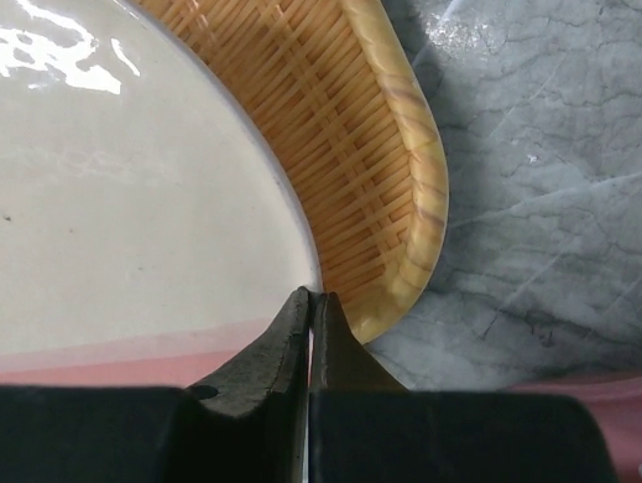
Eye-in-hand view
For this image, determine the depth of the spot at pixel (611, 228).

5.6 inches.

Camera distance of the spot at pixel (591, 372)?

6.1 inches.

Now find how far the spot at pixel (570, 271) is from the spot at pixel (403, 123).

2.8 inches.

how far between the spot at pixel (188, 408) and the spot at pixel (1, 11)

6.1 inches.

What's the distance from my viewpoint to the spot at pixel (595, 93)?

5.4 inches.

